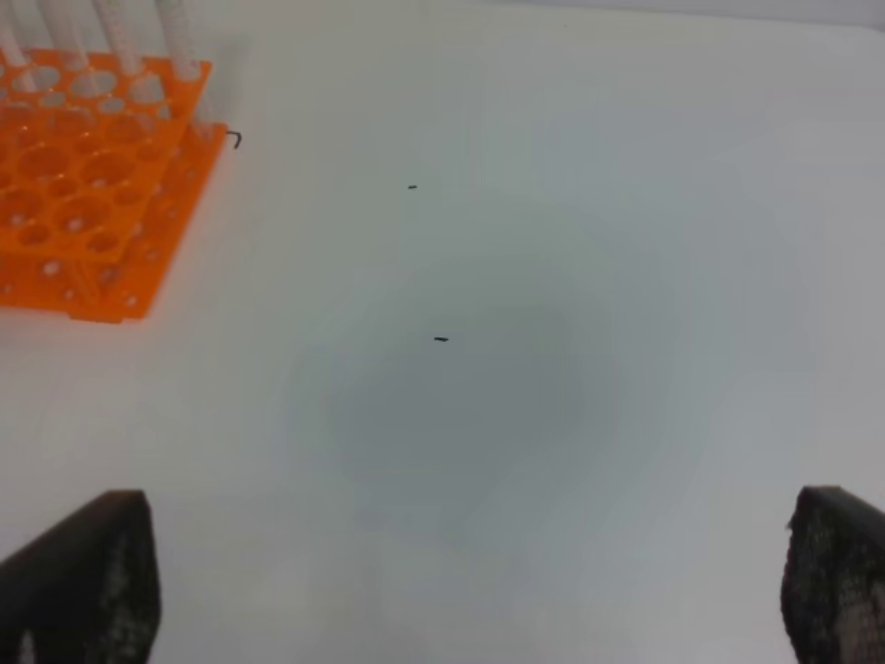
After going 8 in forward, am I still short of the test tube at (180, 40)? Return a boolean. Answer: true
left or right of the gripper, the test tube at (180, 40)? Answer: left
